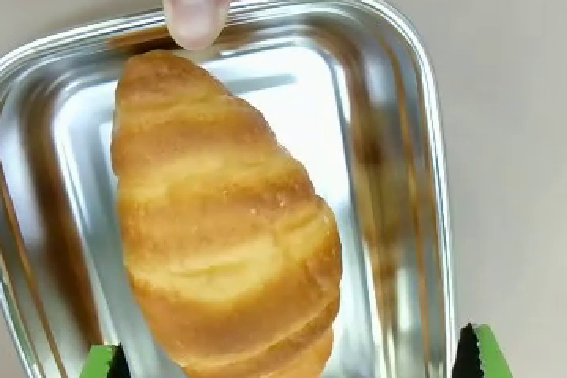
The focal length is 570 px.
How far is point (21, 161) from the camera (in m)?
0.159
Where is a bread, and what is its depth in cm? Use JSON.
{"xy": [226, 240], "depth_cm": 15.9}
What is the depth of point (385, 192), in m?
0.188
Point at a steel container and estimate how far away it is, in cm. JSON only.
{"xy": [407, 192], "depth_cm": 17.0}
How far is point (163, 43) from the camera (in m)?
0.161
